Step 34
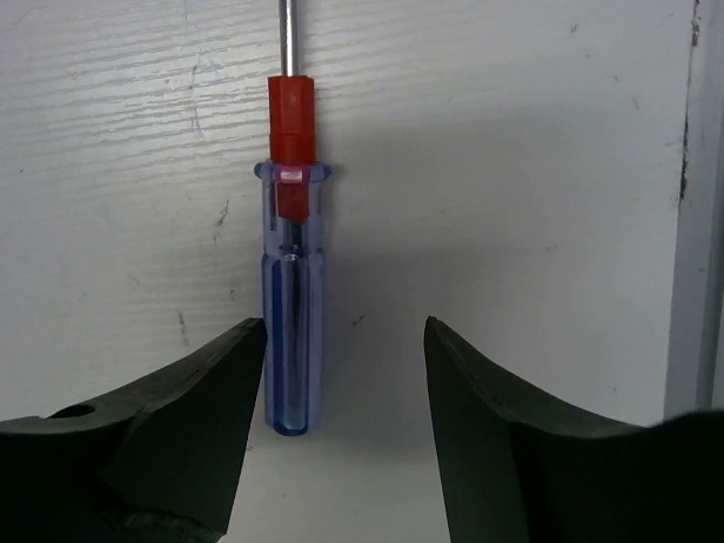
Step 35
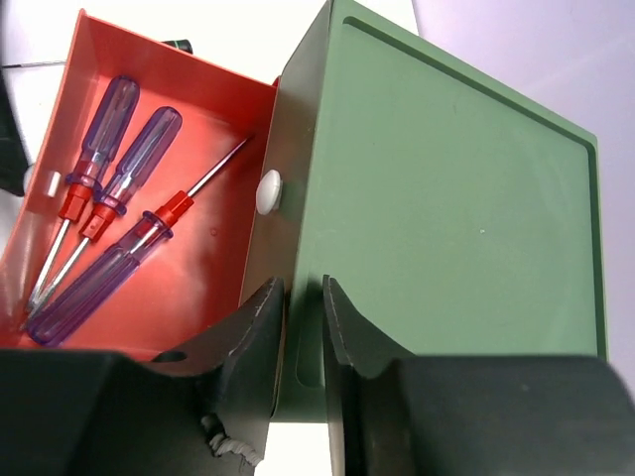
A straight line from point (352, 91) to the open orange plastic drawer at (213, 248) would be fifteen centimetres long.
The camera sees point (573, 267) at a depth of twenty-two centimetres.
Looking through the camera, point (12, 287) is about nineteen centimetres away.
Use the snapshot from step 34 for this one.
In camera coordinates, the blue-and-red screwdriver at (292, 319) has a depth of fifteen centimetres.
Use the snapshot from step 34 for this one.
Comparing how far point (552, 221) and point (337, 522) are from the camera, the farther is point (337, 522).
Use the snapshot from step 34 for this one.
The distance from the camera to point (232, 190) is fifteen centimetres.
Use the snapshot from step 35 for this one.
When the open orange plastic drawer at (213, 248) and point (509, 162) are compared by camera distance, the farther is the open orange plastic drawer at (213, 248).
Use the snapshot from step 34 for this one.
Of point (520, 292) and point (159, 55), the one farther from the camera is point (520, 292).
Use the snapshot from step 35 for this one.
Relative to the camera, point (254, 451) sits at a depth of twelve centimetres.
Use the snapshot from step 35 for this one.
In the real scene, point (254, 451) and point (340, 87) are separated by fifteen centimetres, point to point.
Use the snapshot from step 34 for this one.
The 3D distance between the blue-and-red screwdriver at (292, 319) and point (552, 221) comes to ten centimetres.
